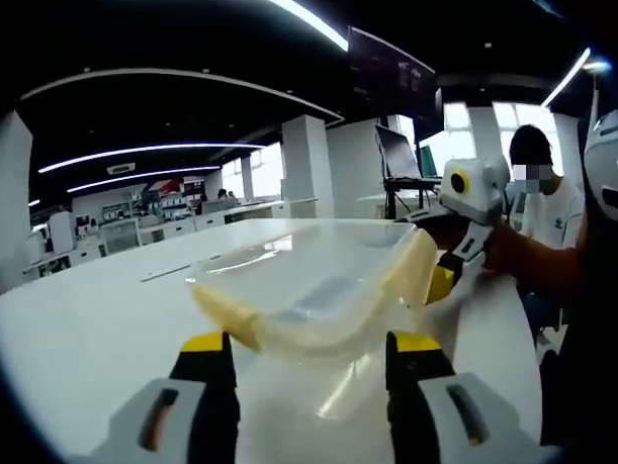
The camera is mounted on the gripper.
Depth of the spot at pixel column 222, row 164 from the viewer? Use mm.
~5714 mm
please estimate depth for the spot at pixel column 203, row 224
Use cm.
~229.7 cm
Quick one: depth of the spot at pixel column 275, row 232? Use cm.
~73.1 cm
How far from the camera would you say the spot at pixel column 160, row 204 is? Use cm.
~481.6 cm
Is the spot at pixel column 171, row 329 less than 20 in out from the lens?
yes
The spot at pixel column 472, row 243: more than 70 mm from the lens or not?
yes
